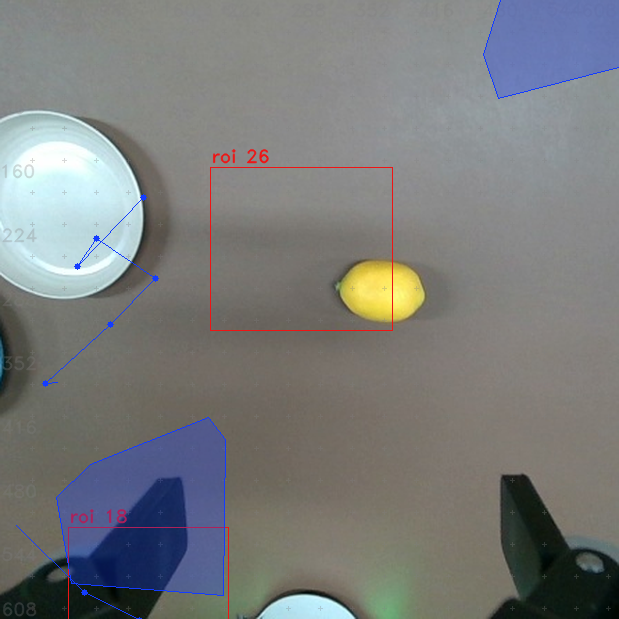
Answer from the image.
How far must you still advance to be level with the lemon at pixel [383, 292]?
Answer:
37.5 centimetres
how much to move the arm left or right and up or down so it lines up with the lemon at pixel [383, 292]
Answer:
right: 1.9 centimetres, up: 1.3 centimetres
